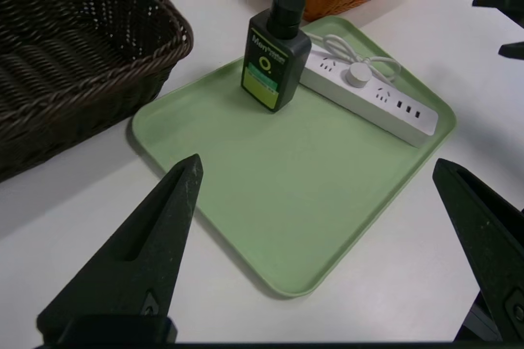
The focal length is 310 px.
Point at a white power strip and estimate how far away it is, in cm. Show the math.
Pixel: (371, 97)
Endpoints: (359, 114), (378, 79)
Apparent size = √((378 - 359)² + (114 - 79)²) = 40 px
Actual size ≈ 5.5 cm
Depth = focal length × actual size / apparent size = 310 × 5.5 / 40 = 42.6 cm
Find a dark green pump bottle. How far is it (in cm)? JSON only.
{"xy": [274, 60], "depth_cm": 32.9}
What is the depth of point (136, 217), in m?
0.09
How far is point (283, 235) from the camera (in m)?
0.33
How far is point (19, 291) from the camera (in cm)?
25.4
